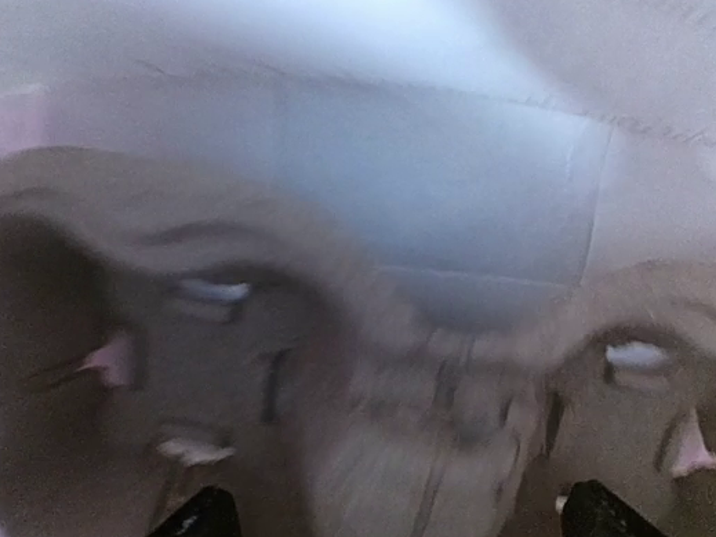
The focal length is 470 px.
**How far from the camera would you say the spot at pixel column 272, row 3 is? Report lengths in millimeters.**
89 mm

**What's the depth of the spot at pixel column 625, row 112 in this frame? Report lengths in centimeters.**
9.0 cm

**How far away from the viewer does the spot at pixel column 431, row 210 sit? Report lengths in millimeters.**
103 mm

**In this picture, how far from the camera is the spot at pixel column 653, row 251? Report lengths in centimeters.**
10.1 cm

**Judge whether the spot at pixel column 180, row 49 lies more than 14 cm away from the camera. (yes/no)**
No

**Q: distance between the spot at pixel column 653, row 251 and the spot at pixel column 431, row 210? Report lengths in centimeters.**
5.8 cm

